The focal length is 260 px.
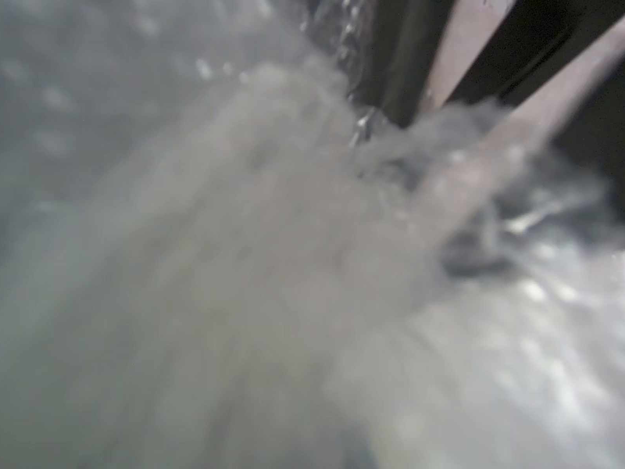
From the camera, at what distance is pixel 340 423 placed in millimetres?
69

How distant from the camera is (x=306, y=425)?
0.069m

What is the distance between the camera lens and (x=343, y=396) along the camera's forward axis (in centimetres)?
7.3

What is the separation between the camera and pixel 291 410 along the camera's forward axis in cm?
7.0

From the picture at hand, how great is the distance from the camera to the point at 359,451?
6.0 centimetres

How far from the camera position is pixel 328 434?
67 mm
